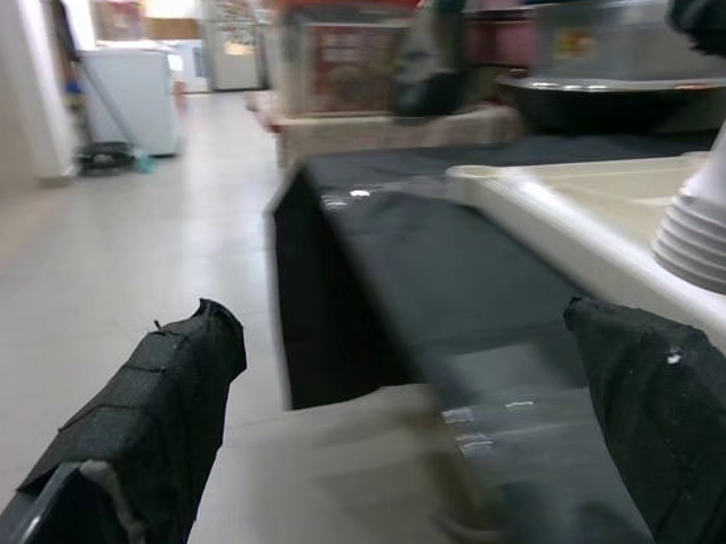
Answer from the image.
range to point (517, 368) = 32.9 centimeters
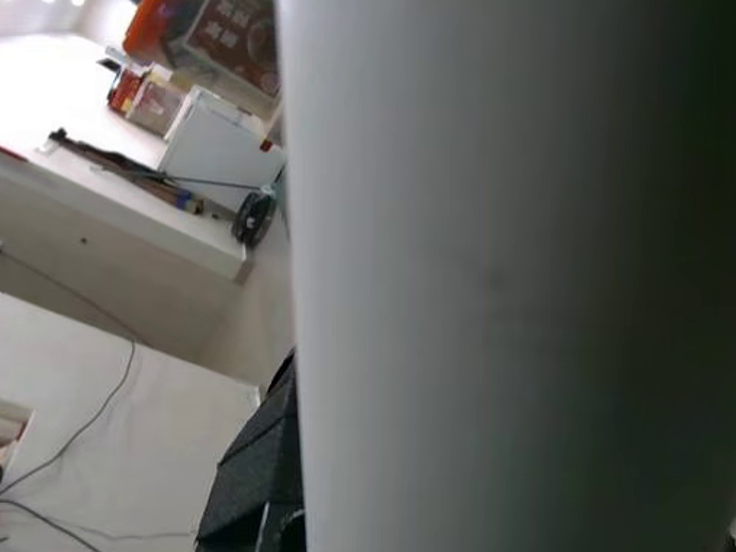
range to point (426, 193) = 4.6 centimeters
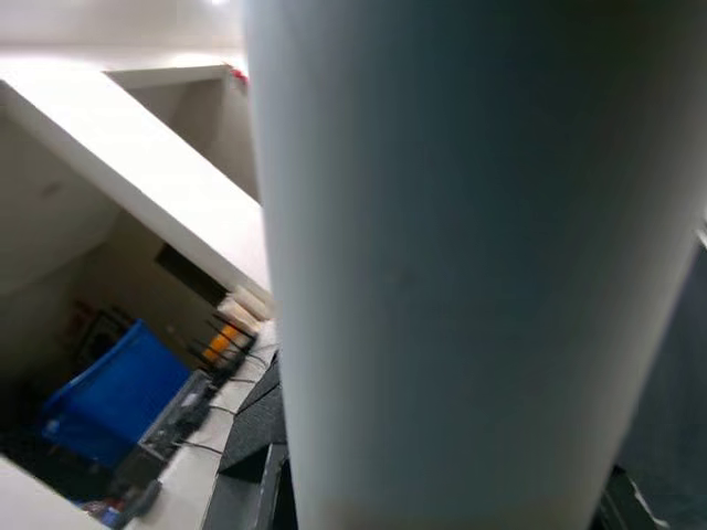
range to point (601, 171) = 4.2 centimeters
